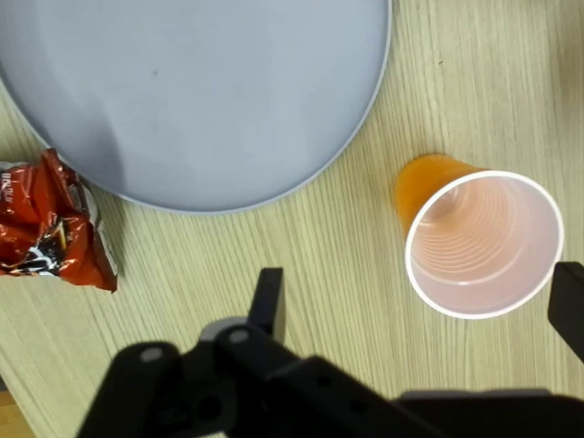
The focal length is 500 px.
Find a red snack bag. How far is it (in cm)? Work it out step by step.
Location: (5, 216)
Edge pixels: (7, 274), (22, 163)
Size in pixels = sqrt((22 - 7)^2 + (274 - 163)^2) = 112 px
Physical size: about 7.4 cm
Depth = focal length * physical size / size in pixels = 500 * 7.4 / 112 = 33.0 cm
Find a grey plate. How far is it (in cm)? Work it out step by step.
Location: (195, 93)
Edge pixels: (15, 101), (372, 101)
Size in pixels = 372 - 15 = 357 px
Physical size: about 24.7 cm
Depth = focal length * physical size / size in pixels = 500 * 24.7 / 357 = 34.6 cm
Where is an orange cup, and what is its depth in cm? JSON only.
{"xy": [478, 212], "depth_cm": 37.8}
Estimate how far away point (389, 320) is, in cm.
44.0
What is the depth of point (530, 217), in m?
0.324
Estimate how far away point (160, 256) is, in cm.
40.3
